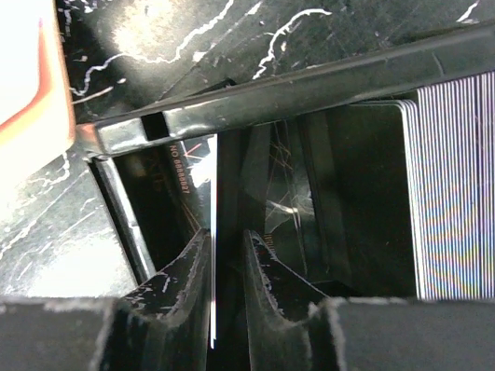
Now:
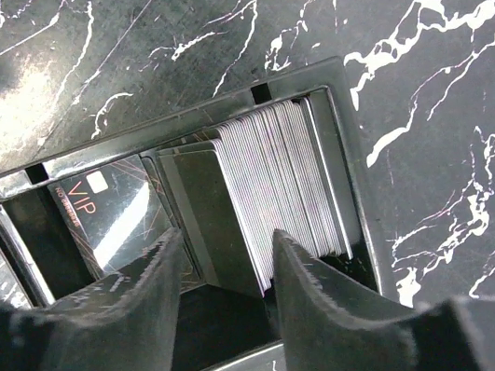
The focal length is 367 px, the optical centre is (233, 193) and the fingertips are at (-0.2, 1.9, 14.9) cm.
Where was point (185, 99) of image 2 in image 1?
[401, 33]
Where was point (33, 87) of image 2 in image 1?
out of view
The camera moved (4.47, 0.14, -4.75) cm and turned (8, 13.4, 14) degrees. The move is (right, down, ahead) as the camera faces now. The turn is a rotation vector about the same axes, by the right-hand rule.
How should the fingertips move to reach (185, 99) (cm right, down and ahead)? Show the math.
Match in image 1: (401, 33)
Lens distortion: small
Without the rotation = (401, 33) rotated by (-8, -13.4, -14) degrees = (269, 77)
Disparity in x = 269 - 185 = 84 px
Pixels from centre = 269 - 233 = 36 px
Depth = (focal length * move right - pixels from centre * move ahead) / disparity = (367 * 4.47 - 36 * (-4.75)) / 84 = (1640.49 - (-171)) / 84 = 1811.49 / 84 = 21.6 cm
Right of the camera = (x - centre x) * depth / focal length = (185 - 233) * 21.6 / 367 = -2.8 cm
Down from the camera = (y - centre y) * depth / focal length = (99 - 193) * 21.6 / 367 = -5.5 cm
Offset = (right, down, depth) - fingertips = (-2.8, -5.5, 21.6) - (-0.2, 1.9, 14.9) = (-2.6, -7.4, 6.7) cm
Between the fingers? no
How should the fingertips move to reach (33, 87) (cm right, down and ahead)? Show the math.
Match in image 1: out of view, so can't triangulate
Depth: about 19.9 cm
Right of the camera: about -11.0 cm
Down from the camera: about -5.8 cm
Offset = (right, down, depth) - fingertips = (-11.0, -5.8, 19.9) - (-0.2, 1.9, 14.9) = (-10.8, -7.7, 5.0) cm
Between the fingers? no
